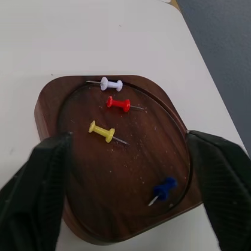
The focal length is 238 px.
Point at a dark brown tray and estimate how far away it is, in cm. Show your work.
Pixel: (114, 154)
Edge pixels: (96, 76), (142, 232)
Apparent size = √((142 - 96)² + (232 - 76)²) = 163 px
True size ≈ 10.5 cm
Depth = focal length · true size / apparent size = 238 · 10.5 / 163 = 15.3 cm
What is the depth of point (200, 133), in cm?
9.7
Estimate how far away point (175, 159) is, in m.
0.169
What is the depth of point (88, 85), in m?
0.168
